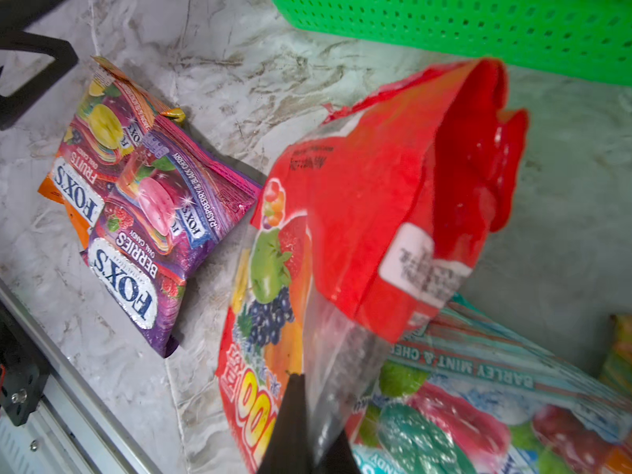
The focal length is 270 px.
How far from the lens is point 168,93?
27.0 centimetres

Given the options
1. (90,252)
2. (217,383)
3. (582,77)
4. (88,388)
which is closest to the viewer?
(582,77)

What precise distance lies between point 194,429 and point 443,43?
1.067ft

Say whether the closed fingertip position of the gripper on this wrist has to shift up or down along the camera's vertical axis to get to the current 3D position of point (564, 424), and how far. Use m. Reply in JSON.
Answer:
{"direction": "down", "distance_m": 0.028}

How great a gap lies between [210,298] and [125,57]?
285mm

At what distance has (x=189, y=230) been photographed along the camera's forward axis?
201 millimetres

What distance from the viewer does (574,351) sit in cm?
14.6

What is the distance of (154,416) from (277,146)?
24.5 cm

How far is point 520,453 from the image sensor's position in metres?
0.124

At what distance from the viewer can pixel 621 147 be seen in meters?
0.149

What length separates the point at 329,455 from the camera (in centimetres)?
6.0

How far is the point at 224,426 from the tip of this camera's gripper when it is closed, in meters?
0.161

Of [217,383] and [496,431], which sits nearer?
[496,431]

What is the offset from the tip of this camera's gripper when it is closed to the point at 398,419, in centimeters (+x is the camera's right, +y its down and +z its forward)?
(4.5, 3.9, 4.6)

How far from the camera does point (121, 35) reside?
0.308 m

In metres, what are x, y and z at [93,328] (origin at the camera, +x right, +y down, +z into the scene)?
(-0.232, 0.088, 0.270)

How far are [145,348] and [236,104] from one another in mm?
226

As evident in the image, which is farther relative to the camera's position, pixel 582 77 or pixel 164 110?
pixel 164 110

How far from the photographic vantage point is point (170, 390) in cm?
22.9

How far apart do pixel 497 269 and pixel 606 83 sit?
0.375 ft

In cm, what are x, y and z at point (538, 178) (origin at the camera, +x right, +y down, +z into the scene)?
(13.1, -3.2, 16.0)

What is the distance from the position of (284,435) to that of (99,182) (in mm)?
297

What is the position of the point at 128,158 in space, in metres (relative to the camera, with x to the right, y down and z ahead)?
(-0.181, -0.071, 0.251)

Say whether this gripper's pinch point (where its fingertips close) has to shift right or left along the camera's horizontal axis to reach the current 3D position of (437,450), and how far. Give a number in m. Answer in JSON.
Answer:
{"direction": "right", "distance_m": 0.062}

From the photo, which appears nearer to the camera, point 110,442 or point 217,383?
point 217,383

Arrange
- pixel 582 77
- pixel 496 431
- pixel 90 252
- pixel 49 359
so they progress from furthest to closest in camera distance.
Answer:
pixel 49 359
pixel 90 252
pixel 582 77
pixel 496 431

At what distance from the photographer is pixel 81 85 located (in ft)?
1.053
